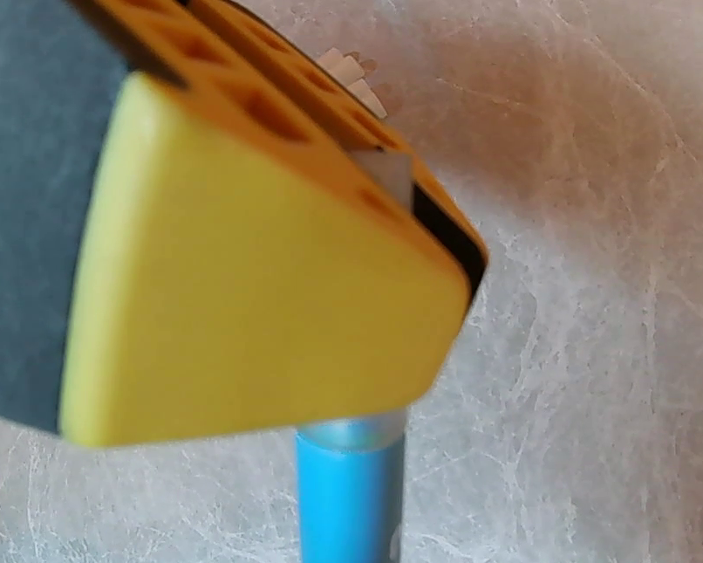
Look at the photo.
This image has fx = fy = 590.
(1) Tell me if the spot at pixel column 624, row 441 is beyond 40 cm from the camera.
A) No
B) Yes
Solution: A)
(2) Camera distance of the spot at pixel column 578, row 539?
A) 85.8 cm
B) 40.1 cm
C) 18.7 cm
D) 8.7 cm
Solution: C)
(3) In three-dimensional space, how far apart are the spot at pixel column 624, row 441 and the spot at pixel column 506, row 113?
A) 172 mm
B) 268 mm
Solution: A)
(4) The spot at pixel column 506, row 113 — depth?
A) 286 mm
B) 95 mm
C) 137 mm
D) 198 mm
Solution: A)
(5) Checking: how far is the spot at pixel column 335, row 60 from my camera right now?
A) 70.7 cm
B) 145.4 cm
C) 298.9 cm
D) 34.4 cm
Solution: D)
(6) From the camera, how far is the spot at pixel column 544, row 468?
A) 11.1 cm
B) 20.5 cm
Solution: B)
